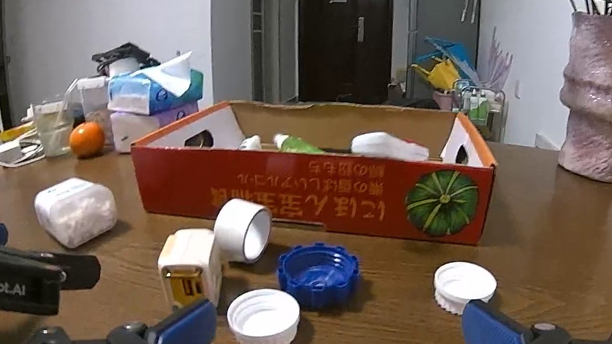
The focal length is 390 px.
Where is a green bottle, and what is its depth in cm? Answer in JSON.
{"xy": [281, 138], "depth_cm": 50.8}
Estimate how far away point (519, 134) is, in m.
1.66
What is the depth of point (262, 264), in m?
0.28
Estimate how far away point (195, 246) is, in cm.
22.9
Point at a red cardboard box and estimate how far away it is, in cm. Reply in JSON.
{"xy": [192, 168], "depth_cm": 32.2}
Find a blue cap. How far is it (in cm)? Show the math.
Location: (318, 273)
Endpoints: (277, 276), (358, 276)
Apparent size = 358 - 277 = 81 px
Physical size ≈ 5.1 cm
Distance = focal length · physical size / apparent size = 390 · 5.1 / 81 = 24.6 cm
